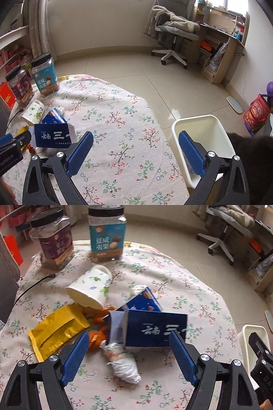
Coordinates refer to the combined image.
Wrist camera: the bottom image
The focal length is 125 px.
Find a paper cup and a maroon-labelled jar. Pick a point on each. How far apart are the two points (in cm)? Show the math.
Paper cup: pixel (91, 290), depth ≈ 22.4 cm
Maroon-labelled jar: pixel (55, 239), depth ≈ 24.0 cm
Gap in the image plane ≈ 17.2 cm
Depth gap = 24.0 - 22.4 = 1.6 cm
Straight-line distance = √(gap in the image plane² + depth gap²) = √(17.2² + 1.6²) = 17.3 cm
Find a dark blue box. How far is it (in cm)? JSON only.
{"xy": [152, 330], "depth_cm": 18.3}
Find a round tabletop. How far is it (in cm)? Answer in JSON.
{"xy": [182, 280], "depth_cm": 33.2}
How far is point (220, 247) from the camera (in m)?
1.212
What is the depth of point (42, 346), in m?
0.184
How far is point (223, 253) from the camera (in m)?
1.193
